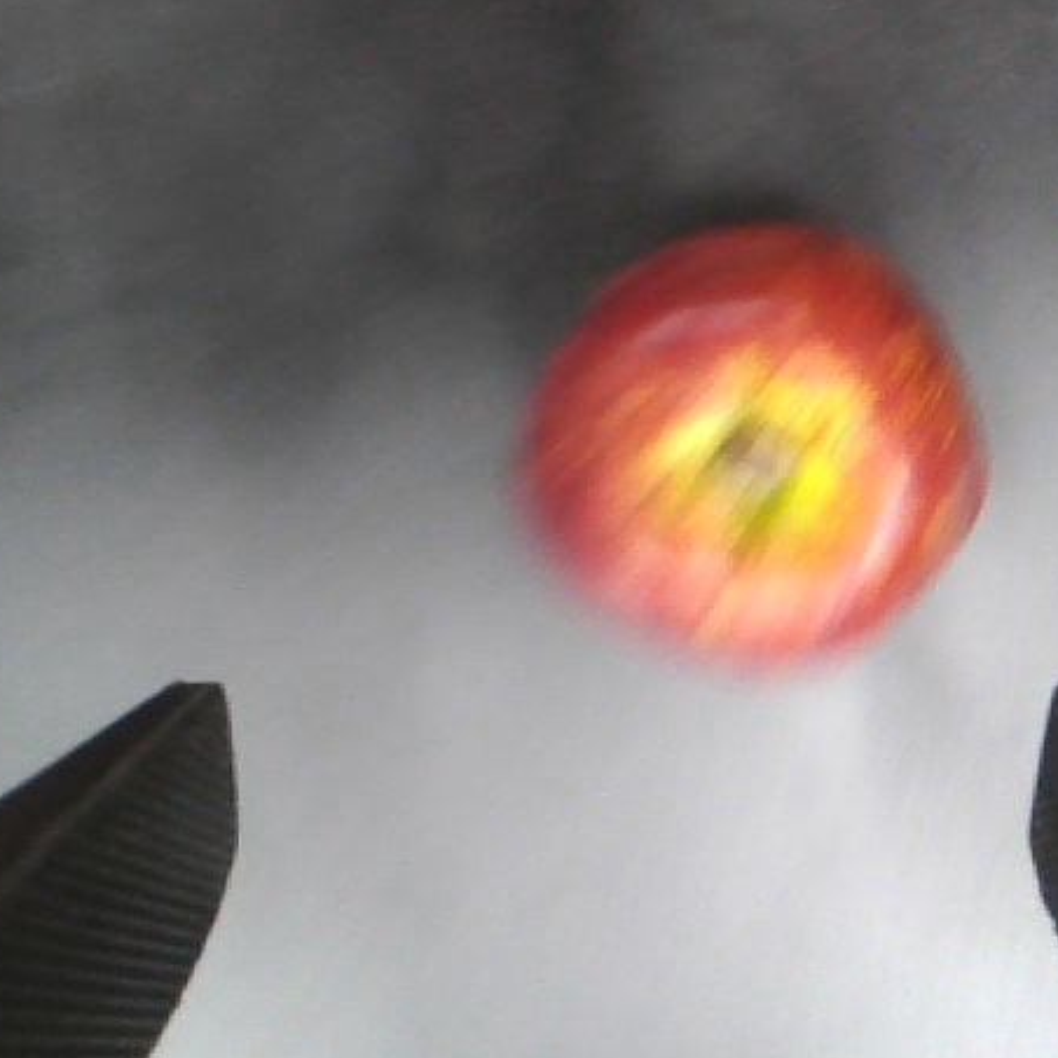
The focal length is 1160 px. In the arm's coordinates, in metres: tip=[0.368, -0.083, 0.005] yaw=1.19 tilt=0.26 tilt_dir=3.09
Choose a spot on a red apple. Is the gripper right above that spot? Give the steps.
Red apple: at (757, 473)
Going straight down, the gripper lands at: (659, 657)
Gap right in the image ≈ 0.012 m
Gap up in the image ≈ 0.026 m
Image right, in the arm's axes = (cos(yaw), sin(yaw)) = (cos(1.19), sin(1.19)) = (0.372, 0.928)
Image up, in the arm's axes = (-sin(yaw), cos(yaw)) = (-0.928, 0.372)
Move = gap right × image right + gap up × image up = 0.012 × (0.372, 0.928) + 0.026 × (-0.928, 0.372) = (-0.020, 0.021) m
Target = tip + move = (0.368, -0.083) + (-0.020, 0.021) = (0.348, -0.062) m
Length of the move = √((-0.020)² + 0.021²) = 0.029 m
Lined up (within 0.02 m)? 0.029 ≥ 0.02, so no
